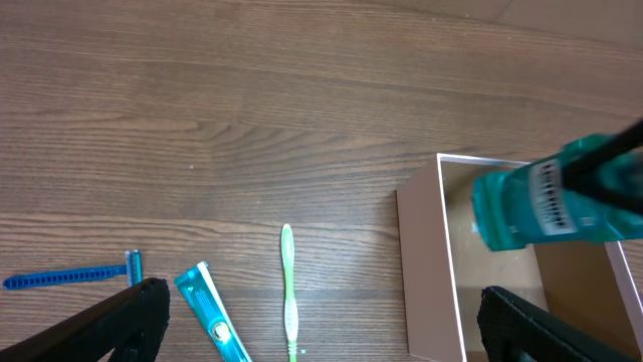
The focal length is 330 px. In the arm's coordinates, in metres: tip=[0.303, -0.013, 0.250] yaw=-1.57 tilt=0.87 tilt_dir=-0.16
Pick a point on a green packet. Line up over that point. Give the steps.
Green packet: at (195, 285)
Going straight down, the gripper lands at: (271, 313)
Gap right in the image ≈ -0.077 m
Gap up in the image ≈ 0.025 m
Image right, in the arm's axes = (cos(yaw), sin(yaw)) = (cos(-1.57), sin(-1.57)) = (0.001, -1.000)
Image up, in the arm's axes = (-sin(yaw), cos(yaw)) = (1.000, 0.001)
Move = gap right * image right + gap up * image up = -0.077 * (0.001, -1.000) + 0.025 * (1.000, 0.001) = (0.025, 0.077) m
New position = tip + move = (0.303, -0.013) + (0.025, 0.077) = (0.328, 0.064) m
Length of the move = sqrt(0.025^2 + 0.077^2) = 0.081 m
Already lined up (within 0.02 m)? 0.081 >= 0.02, so no
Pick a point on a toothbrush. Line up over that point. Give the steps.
Toothbrush: at (291, 318)
Going straight down, the gripper lands at: (271, 313)
Gap right in the image ≈ 0.020 m
Gap up in the image ≈ -0.004 m
Image right, in the arm's axes = (cos(yaw), sin(yaw)) = (cos(-1.57), sin(-1.57)) = (0.001, -1.000)
Image up, in the arm's axes = (-sin(yaw), cos(yaw)) = (1.000, 0.001)
Move = gap right * image right + gap up * image up = 0.020 * (0.001, -1.000) + (-0.004) * (1.000, 0.001) = (-0.004, -0.020) m
New position = tip + move = (0.303, -0.013) + (-0.004, -0.020) = (0.299, -0.033) m
Length of the move = sqrt((-0.004)^2 + (-0.020)^2) = 0.02040 m
Already lined up (within 0.02 m)? 0.02040 >= 0.02, so no
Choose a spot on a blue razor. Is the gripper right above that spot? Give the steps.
Blue razor: at (96, 273)
Going straight down, the gripper lands at: (271, 313)
Gap right in the image ≈ -0.170 m
Gap up in the image ≈ 0.034 m
Image right, in the arm's axes = (cos(yaw), sin(yaw)) = (cos(-1.57), sin(-1.57)) = (0.001, -1.000)
Image up, in the arm's axes = (-sin(yaw), cos(yaw)) = (1.000, 0.001)
Move = gap right * image right + gap up * image up = -0.170 * (0.001, -1.000) + 0.034 * (1.000, 0.001) = (0.034, 0.170) m
New position = tip + move = (0.303, -0.013) + (0.034, 0.170) = (0.337, 0.157) m
Length of the move = sqrt(0.034^2 + 0.170^2) = 0.173 m
Lined up (within 0.02 m)? 0.173 >= 0.02, so no
